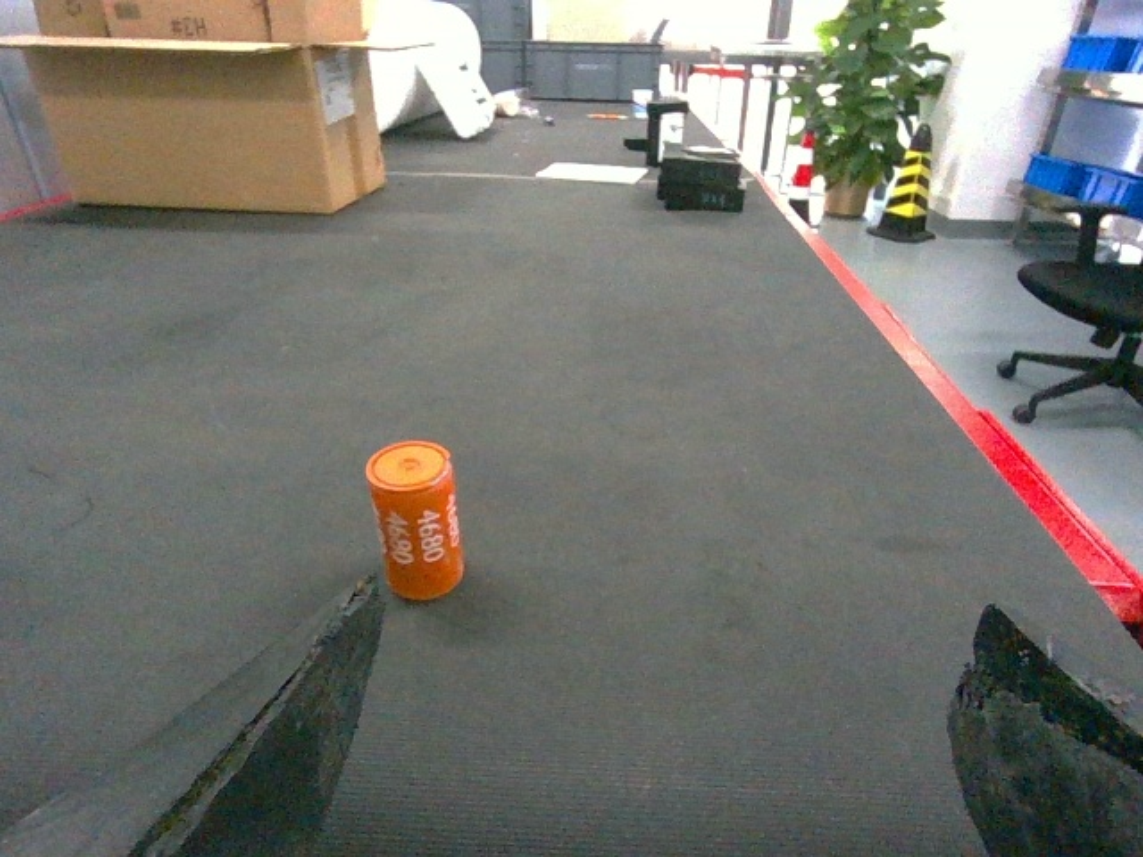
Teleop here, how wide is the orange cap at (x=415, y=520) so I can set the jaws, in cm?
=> My estimate is 4.1 centimetres.
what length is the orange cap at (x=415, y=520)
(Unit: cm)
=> Looks like 9.1 centimetres.
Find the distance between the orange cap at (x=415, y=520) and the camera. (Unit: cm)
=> The orange cap at (x=415, y=520) sits about 37.8 centimetres away.
